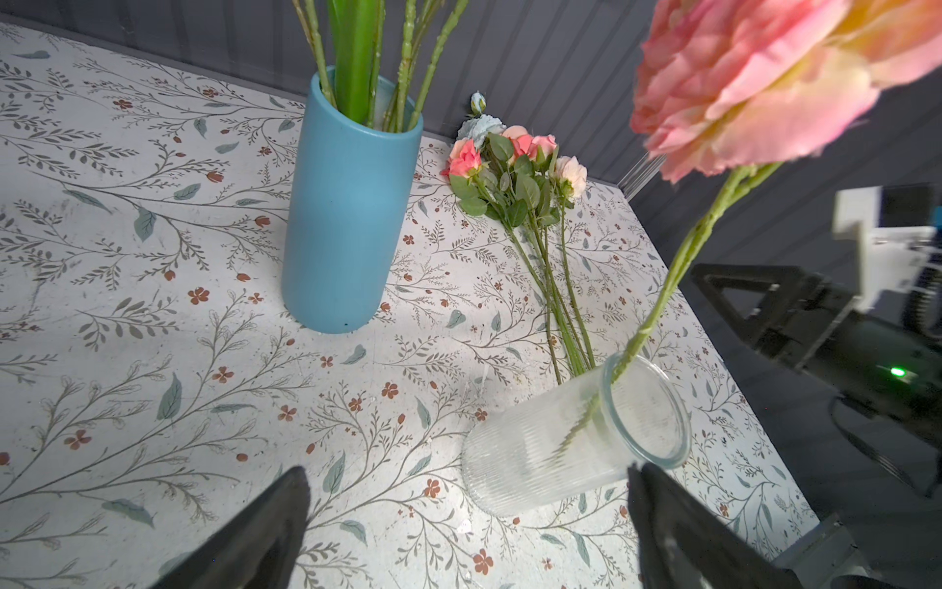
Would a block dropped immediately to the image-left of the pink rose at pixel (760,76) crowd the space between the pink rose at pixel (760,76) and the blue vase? yes
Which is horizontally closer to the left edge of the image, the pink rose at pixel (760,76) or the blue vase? the blue vase
